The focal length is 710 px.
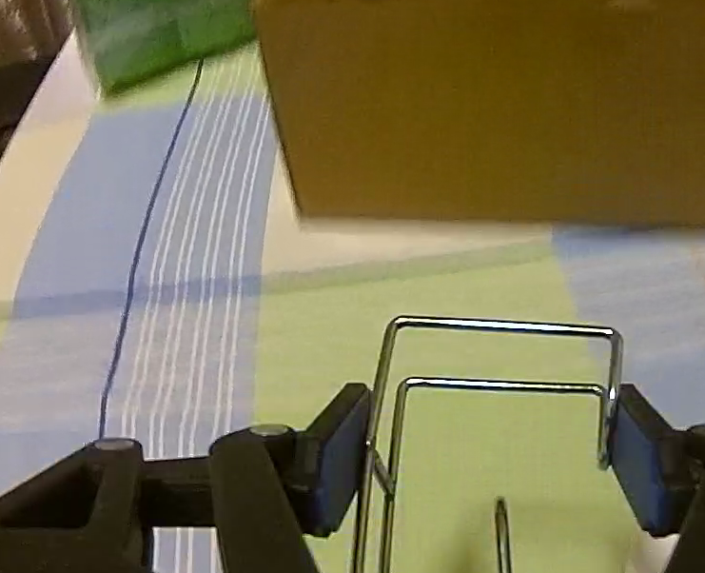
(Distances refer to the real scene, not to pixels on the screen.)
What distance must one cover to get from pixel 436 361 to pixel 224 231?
14.4cm

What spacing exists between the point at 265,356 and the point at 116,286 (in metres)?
0.10

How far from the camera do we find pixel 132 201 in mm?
410

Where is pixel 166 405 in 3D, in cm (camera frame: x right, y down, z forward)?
(-8.5, 5.4, 30.9)

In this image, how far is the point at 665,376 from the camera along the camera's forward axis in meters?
0.28

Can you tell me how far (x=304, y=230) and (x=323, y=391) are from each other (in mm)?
101

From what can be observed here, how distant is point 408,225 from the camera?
0.36m

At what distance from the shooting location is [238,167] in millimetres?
417

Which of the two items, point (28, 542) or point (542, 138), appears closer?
point (28, 542)

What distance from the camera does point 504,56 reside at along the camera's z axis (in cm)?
27.4

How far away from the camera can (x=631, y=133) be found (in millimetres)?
290

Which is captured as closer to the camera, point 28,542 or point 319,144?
point 28,542

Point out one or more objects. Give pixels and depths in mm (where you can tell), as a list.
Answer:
- wire rack (503, 373)
- checked table (66, 287): 368 mm

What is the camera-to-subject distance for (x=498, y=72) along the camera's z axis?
28.1 centimetres

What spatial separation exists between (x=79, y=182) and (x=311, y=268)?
7.19 inches

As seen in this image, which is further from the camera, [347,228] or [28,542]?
[347,228]

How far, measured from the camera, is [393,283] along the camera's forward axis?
0.34 metres

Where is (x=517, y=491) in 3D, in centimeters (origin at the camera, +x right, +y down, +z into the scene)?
(6.0, 7.9, 25.7)
